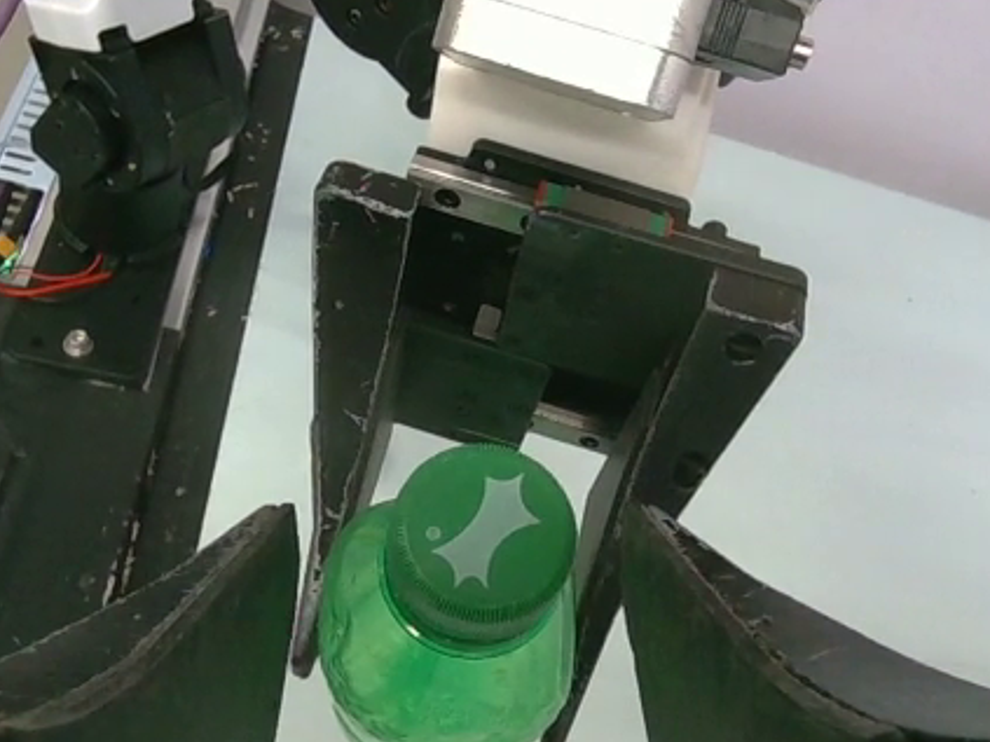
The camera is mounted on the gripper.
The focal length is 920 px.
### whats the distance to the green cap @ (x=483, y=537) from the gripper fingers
0.3 inches

